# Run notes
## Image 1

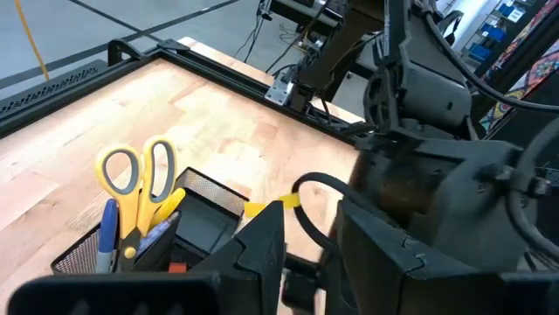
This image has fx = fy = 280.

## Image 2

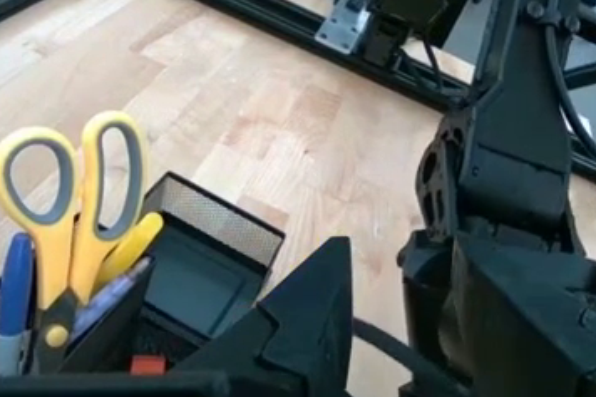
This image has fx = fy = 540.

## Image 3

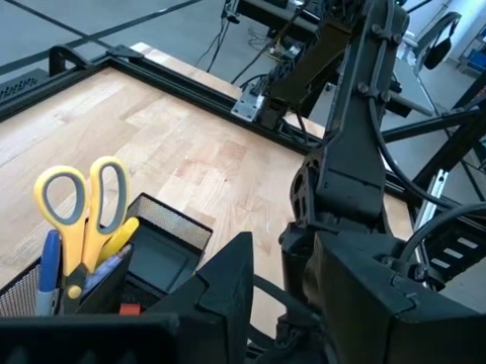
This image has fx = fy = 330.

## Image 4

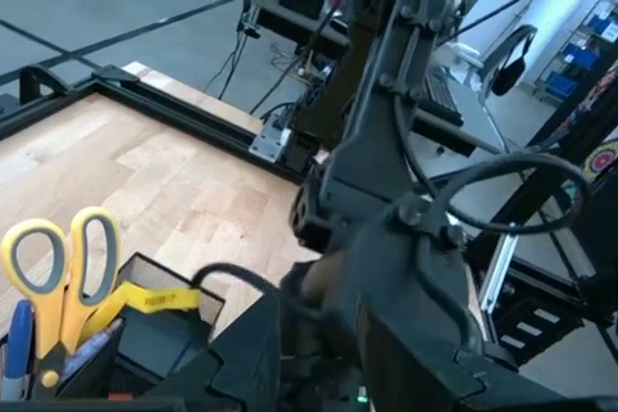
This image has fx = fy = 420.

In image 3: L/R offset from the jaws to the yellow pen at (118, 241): Left: 4.9 inches.
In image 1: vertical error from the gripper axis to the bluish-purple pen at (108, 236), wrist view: Down: 3.8 inches.
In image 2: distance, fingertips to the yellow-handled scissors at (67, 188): 8.3 inches.
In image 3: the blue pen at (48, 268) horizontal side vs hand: Left.
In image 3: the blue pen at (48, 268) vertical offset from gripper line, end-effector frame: Down: 3.6 inches.
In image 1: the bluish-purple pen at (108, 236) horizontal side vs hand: Left.
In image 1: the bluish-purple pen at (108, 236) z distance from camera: 10.0 inches.
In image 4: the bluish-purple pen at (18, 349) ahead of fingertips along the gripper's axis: 4.6 inches.
